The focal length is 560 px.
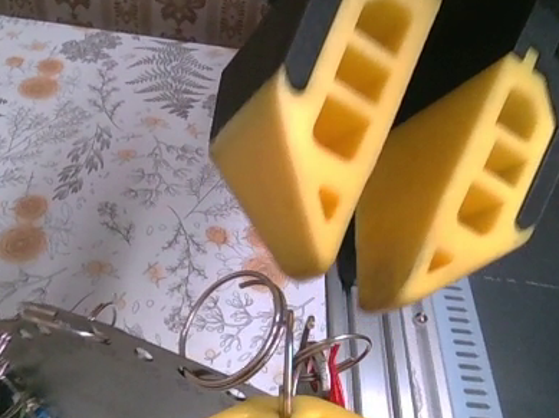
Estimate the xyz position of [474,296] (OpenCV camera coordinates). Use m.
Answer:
(0.172, 0.077, 0.494)

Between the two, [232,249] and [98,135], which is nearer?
[232,249]

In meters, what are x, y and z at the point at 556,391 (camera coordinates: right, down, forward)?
(0.219, 0.145, 0.440)

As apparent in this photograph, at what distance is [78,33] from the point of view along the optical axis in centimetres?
68.2

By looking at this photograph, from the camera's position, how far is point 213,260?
18.76 inches

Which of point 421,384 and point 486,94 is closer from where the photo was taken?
point 486,94

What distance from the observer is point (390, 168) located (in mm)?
146

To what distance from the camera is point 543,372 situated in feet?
1.477

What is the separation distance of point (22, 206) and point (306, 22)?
1.457 ft

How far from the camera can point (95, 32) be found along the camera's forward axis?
690mm

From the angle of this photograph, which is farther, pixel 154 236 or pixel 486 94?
pixel 154 236

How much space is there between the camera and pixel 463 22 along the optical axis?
0.476 ft

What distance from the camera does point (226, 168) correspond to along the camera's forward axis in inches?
4.81

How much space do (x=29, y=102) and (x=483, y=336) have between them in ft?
1.625

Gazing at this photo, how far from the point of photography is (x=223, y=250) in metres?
0.485

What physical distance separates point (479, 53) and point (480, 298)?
15.69 inches

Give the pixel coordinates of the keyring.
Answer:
(234, 331)

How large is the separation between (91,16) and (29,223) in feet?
1.293
